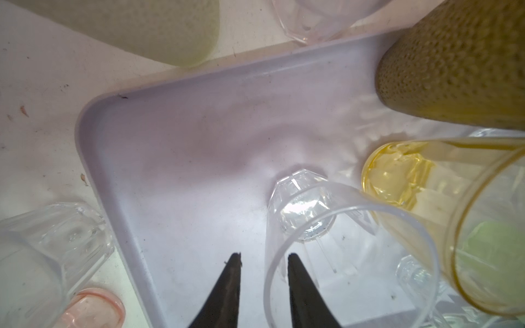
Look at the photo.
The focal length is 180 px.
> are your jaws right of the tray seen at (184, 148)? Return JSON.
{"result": true}
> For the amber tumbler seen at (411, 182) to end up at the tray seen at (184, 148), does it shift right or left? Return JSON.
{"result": "left"}
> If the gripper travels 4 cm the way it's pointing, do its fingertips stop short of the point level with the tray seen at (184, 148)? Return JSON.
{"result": true}
